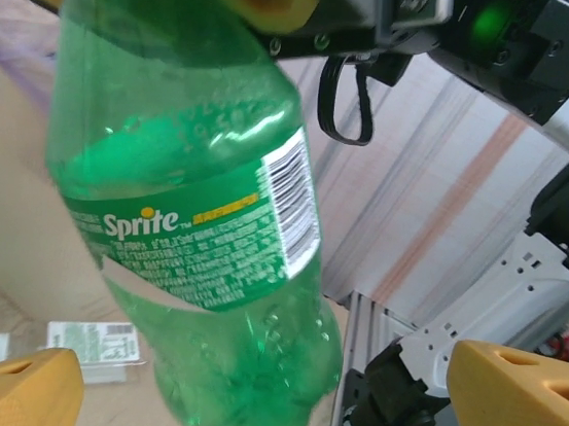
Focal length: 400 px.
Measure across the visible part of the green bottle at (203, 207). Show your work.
True size ≈ 5.3 cm
Edge pixels: (78, 228), (312, 189)
Size in the image = √((312 - 78)² + (228 - 189)²) = 237 px
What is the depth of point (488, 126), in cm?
62.8
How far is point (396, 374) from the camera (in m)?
0.454
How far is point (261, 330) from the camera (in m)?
0.098
